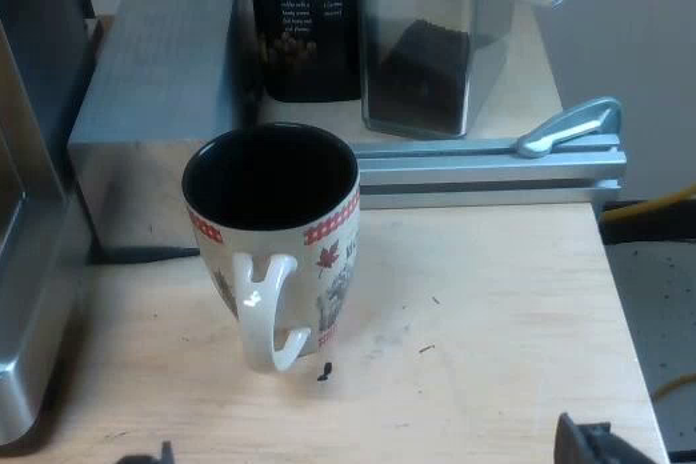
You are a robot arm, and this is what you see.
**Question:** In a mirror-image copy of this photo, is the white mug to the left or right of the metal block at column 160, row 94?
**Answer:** left

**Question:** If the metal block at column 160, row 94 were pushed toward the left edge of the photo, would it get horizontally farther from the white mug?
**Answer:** yes

